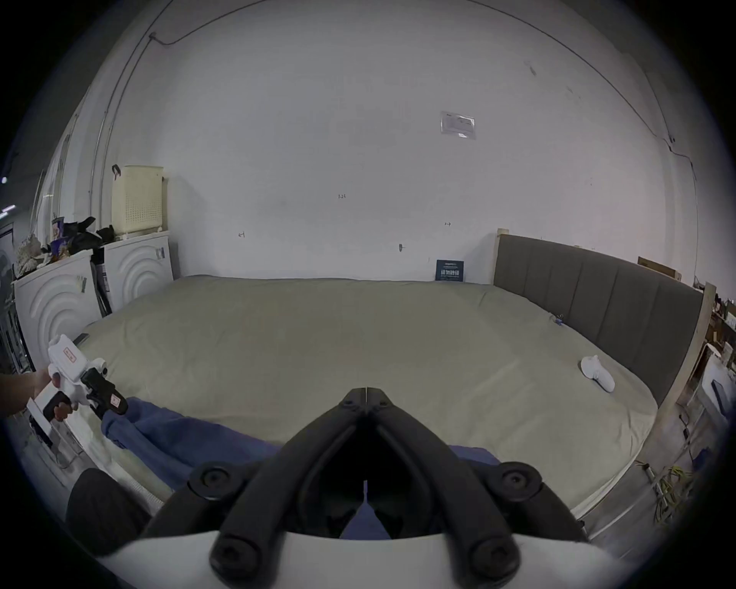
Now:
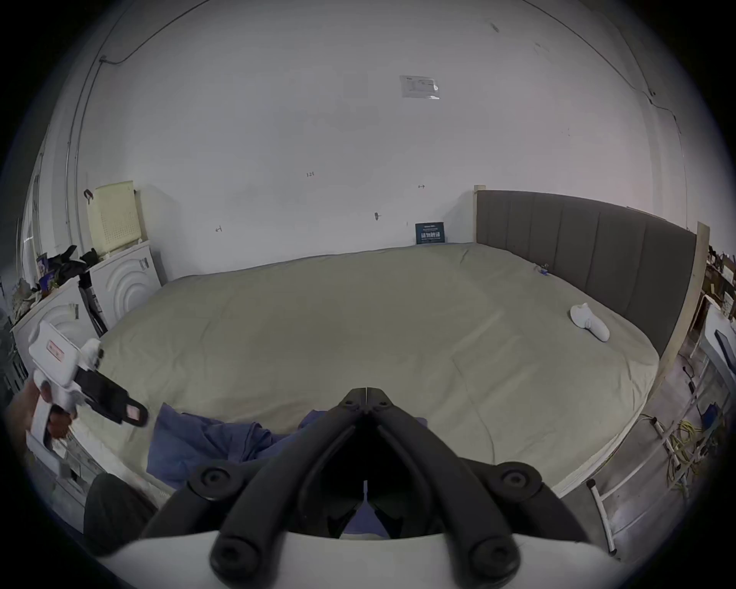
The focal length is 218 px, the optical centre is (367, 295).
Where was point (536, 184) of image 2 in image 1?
[555, 232]
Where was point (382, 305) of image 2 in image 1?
[405, 339]
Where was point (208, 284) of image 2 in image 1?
[224, 288]
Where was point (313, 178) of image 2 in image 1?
[344, 201]
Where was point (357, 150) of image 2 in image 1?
[390, 179]
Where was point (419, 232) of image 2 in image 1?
[439, 269]
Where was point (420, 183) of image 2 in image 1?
[446, 220]
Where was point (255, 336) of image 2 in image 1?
[274, 353]
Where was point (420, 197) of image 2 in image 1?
[445, 234]
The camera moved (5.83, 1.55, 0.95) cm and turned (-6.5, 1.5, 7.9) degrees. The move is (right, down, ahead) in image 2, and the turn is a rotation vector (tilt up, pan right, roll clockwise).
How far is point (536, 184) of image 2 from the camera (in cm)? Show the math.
Match in image 1: (555, 232)
Lens distortion: too large to triangulate
Estimated depth ~ 110.6 cm
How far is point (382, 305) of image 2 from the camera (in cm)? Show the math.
Match in image 1: (405, 339)
Lens distortion: small
With the camera's turn undone = (405, 339) rotated by (6.5, -1.5, -7.9) degrees = (403, 309)
Disparity in x = 403 - 382 = 21 px
Pixels from centre = 403 - 367 = 36 px
Depth = (focal length * move right - pixels from centre * move ahead) / disparity = (218 * 5.83 - 36 * 0.95) / 21 = (1270.94 - 34.2) / 21 = 1236.74 / 21 = 58.9 cm
